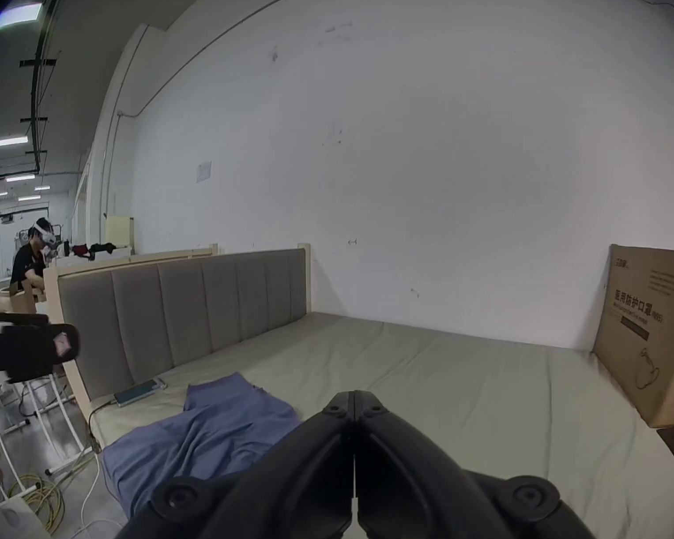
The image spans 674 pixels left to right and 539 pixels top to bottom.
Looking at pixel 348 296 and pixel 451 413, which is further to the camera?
pixel 348 296

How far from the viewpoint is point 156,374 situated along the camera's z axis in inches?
24.18

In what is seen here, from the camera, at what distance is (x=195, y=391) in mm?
554

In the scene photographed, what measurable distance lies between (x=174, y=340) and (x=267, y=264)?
1.670 feet

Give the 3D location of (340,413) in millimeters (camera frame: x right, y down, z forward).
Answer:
(1, 54, 84)

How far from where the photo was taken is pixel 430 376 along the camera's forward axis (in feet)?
2.199

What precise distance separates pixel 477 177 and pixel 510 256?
0.364 m

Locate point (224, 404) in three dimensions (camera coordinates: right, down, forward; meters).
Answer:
(-0.274, 0.314, 0.501)

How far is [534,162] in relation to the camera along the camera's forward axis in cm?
78.5

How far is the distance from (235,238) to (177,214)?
973mm

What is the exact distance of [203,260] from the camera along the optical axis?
0.794 metres

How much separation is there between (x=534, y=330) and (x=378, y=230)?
0.860 metres

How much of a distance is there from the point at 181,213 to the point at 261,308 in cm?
166.8

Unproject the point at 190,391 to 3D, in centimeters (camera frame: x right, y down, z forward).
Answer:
(-40.2, 31.8, 55.2)

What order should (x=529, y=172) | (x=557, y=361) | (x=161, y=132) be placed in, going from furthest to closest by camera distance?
(x=161, y=132)
(x=529, y=172)
(x=557, y=361)

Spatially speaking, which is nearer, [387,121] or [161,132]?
[387,121]

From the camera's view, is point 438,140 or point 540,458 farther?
point 438,140

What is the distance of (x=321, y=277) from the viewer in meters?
1.355

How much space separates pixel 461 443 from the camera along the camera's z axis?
15.30 inches

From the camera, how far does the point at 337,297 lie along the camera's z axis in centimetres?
132.0

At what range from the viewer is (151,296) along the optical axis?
0.622m

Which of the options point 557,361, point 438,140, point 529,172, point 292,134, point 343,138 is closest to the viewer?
point 557,361

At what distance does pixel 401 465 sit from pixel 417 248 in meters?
1.103
